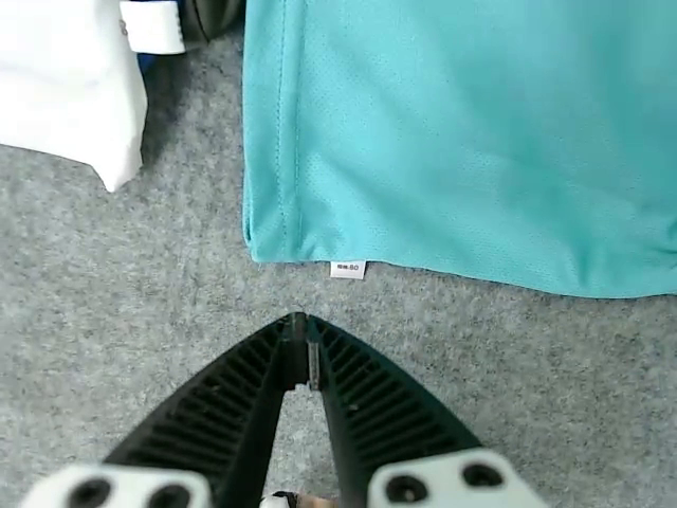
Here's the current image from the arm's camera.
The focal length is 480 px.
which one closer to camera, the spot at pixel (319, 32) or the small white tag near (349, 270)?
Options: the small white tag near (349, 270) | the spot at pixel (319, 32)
the spot at pixel (319, 32)
